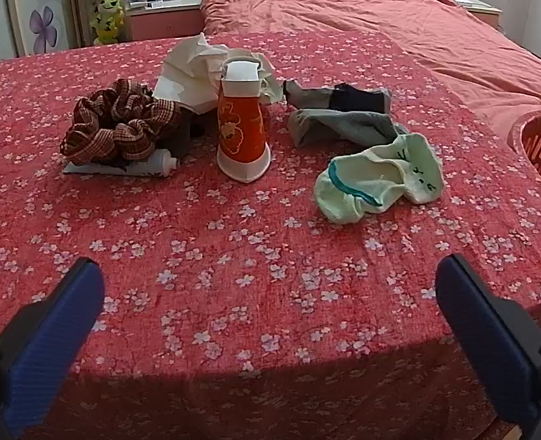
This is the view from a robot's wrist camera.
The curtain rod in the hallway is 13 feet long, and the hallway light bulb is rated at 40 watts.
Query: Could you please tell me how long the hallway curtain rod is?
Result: The hallway curtain rod is 13 feet long.
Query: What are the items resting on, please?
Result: They are resting on a red cloth with a pattern of small, pale flowers.
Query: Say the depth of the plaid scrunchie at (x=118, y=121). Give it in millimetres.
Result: 342 mm.
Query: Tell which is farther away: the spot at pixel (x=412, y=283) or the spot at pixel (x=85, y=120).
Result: The spot at pixel (x=85, y=120).
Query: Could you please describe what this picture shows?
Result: Several small items, including a plaid scrunchie, a white tube, an orange-red container with a white top, crumpled pale material and some sock-like fabric pieces, sit on a red floral cloth, with two dark blue gripper fingers at the sides.
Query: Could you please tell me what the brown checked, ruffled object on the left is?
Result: A plaid scrunchie.
